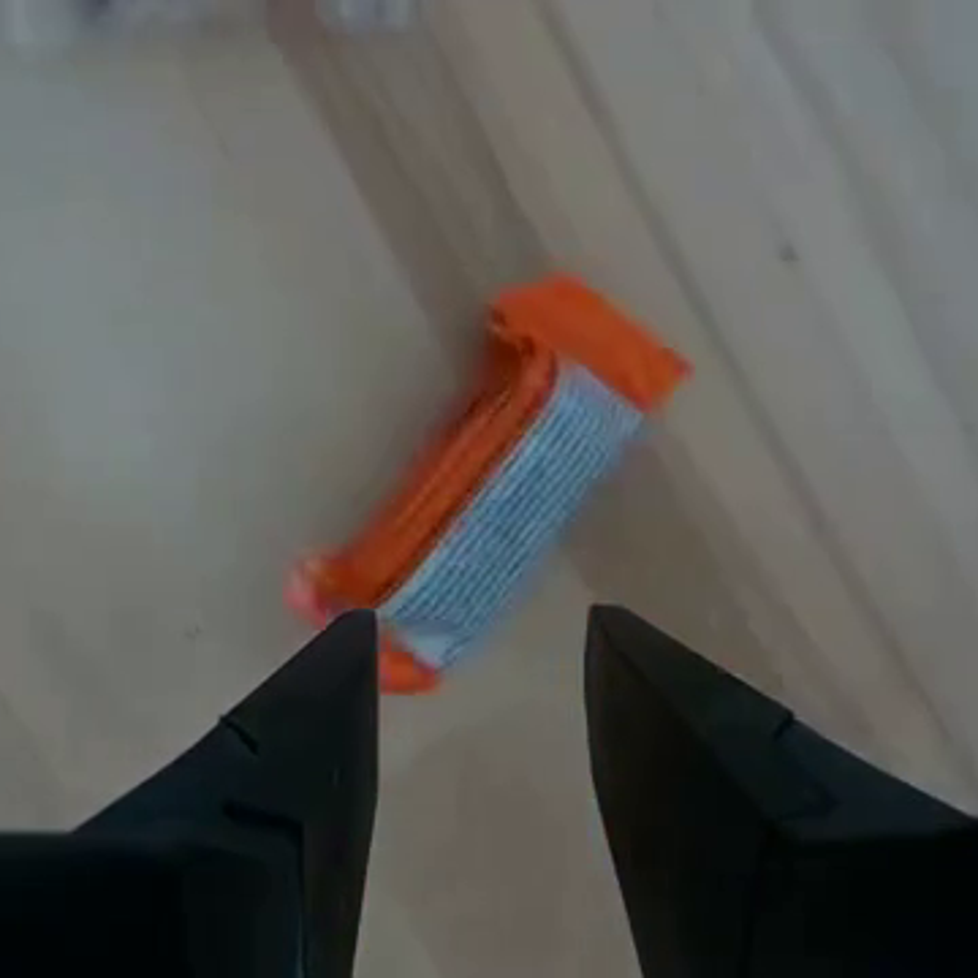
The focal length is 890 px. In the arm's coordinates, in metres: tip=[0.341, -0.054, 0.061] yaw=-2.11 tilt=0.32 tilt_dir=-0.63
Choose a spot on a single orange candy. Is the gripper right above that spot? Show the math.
Single orange candy: pixel (506, 503)
Where the gripper would land: (426, 580)
Error right in the image ≈ 0.015 m
Error up in the image ≈ 0.014 m
Image right, in the arm's axes = (cos(yaw), sin(yaw)) = (cos(-2.11), sin(-2.11)) = (-0.513, -0.858)
Image up, in the arm's axes = (-sin(yaw), cos(yaw)) = (0.858, -0.513)
Move = error right × image right + error up × image up = 0.015 × (-0.513, -0.858) + 0.014 × (0.858, -0.513) = (0.004, -0.020) m
Target = tip + move = (0.341, -0.054) + (0.004, -0.020) = (0.345, -0.074) m
Length of the move = √(0.004² + (-0.020)²) = 0.02040 m
Lined up (within 0.02 m)? 0.02040 ≥ 0.02, so no
